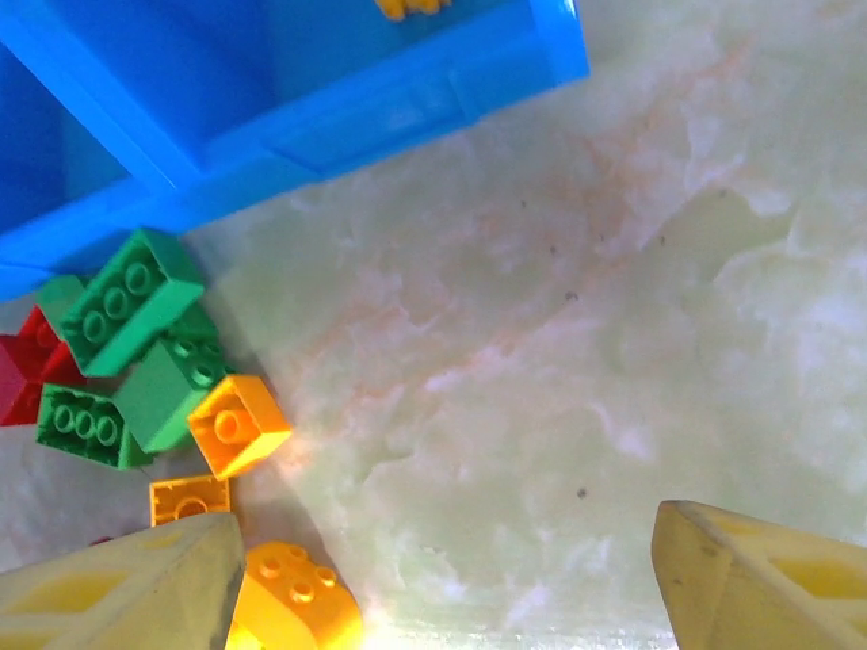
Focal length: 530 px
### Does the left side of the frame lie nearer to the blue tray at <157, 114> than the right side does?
yes

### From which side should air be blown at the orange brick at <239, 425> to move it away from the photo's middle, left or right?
right

